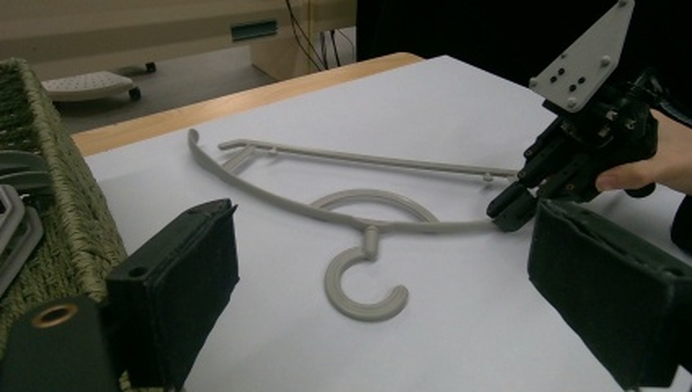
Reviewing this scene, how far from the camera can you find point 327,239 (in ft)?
0.997

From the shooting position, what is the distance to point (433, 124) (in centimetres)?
47.3

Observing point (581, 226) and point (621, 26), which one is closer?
point (581, 226)

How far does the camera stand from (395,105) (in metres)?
0.507

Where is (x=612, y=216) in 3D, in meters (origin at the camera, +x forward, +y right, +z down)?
(0.351, 0.269, 0.021)

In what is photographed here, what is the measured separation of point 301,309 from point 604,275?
209 millimetres

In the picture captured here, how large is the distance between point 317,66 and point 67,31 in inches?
40.07

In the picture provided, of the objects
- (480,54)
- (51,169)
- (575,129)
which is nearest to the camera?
(51,169)

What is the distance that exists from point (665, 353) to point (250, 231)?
280mm

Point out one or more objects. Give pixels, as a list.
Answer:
- hanger [368,221]

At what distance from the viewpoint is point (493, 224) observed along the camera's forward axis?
1.074ft

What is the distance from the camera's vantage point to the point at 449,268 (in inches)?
11.35

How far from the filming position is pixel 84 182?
0.777 feet

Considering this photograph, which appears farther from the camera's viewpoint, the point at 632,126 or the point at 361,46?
the point at 361,46

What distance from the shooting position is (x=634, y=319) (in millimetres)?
65

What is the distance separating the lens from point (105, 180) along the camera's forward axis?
341 mm

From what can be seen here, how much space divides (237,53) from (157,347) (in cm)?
239.3

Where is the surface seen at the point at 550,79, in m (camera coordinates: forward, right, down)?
(0.276, 0.162, -0.091)
